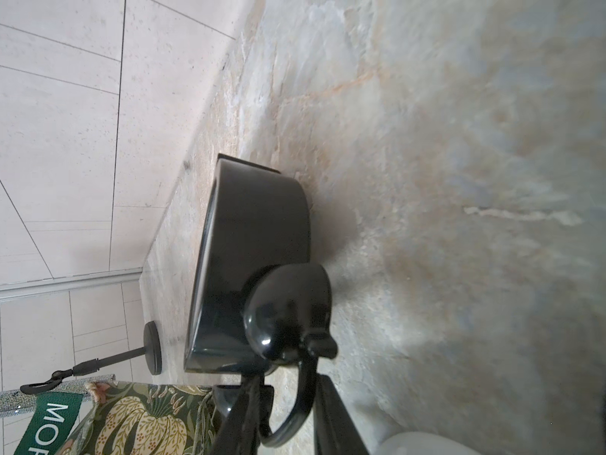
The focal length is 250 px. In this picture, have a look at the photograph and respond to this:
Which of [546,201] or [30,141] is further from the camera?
[30,141]

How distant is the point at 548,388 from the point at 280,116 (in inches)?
6.78

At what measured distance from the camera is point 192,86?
0.273 meters

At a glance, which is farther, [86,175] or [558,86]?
[86,175]

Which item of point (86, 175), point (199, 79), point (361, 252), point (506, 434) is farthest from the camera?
point (86, 175)

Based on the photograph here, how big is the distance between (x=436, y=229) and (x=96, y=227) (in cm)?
59.5

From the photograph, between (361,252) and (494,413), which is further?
(361,252)

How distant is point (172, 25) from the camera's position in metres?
0.218

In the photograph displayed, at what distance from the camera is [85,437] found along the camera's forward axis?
0.204 meters

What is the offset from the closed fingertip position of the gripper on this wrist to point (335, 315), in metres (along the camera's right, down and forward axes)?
(0.022, -0.008, 0.050)

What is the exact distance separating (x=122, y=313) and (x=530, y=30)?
0.938m

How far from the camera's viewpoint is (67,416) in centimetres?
24.3

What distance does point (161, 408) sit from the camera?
0.802 ft

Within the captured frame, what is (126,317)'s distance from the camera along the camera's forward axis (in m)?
0.730

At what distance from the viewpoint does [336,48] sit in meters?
0.134

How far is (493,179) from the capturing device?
0.287 ft

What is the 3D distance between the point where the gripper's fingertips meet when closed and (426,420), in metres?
0.062

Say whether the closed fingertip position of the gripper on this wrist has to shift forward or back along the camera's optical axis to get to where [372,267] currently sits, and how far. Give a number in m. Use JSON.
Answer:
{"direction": "forward", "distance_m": 0.030}

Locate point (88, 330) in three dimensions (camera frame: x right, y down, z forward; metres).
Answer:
(-0.606, 0.271, 0.671)

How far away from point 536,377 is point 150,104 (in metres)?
0.356

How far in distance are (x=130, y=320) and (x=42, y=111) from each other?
2.169 feet

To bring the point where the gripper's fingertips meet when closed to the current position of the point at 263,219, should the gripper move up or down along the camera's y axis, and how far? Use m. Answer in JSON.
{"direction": "up", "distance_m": 0.058}

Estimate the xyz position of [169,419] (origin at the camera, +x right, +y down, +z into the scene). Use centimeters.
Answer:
(-13.5, 17.9, 24.1)

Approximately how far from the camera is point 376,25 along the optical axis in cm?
11.7

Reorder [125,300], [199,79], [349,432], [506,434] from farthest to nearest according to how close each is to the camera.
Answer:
[125,300]
[199,79]
[506,434]
[349,432]

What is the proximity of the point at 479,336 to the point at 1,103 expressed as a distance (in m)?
0.407

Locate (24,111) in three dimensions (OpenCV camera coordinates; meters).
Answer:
(-0.282, -0.110, 0.246)
